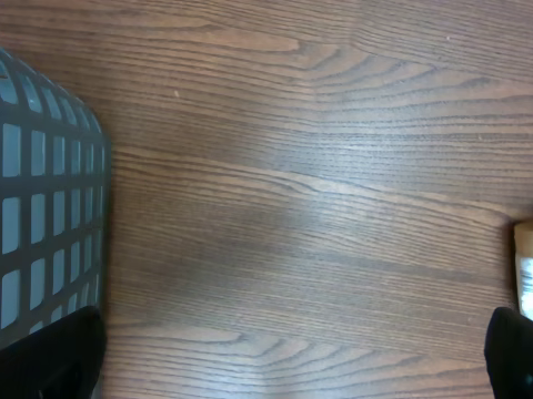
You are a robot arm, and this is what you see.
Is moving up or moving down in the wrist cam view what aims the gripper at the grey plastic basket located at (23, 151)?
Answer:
It's up.
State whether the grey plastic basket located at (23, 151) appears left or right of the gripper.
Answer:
Left, that's it.
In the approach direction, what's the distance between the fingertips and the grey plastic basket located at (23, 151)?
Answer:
Around 0.100 metres to go.
